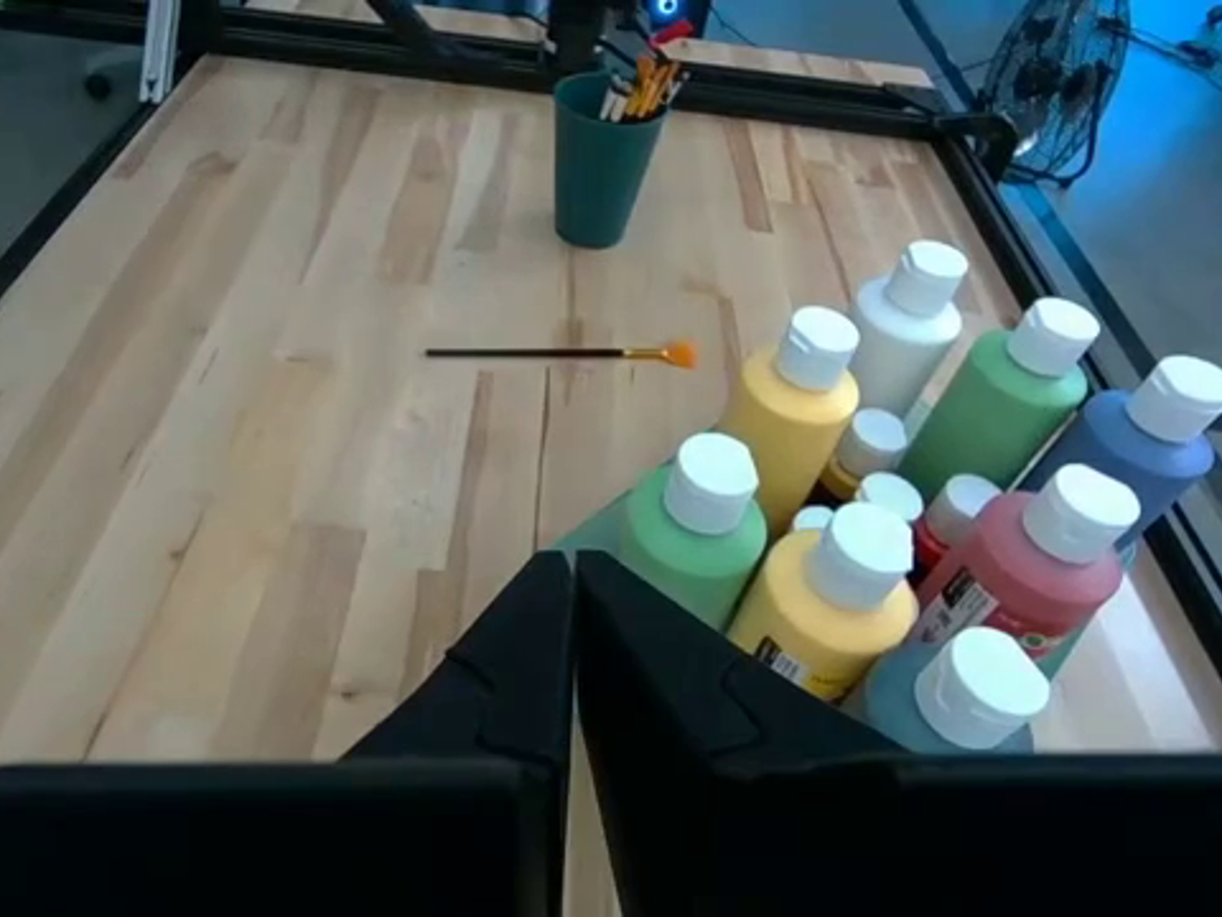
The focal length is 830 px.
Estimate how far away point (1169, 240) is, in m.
2.428
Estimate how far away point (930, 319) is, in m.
0.368
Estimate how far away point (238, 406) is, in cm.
48.9
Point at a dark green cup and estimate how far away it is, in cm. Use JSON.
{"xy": [602, 151], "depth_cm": 56.2}
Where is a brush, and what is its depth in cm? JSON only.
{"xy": [675, 352], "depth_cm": 55.8}
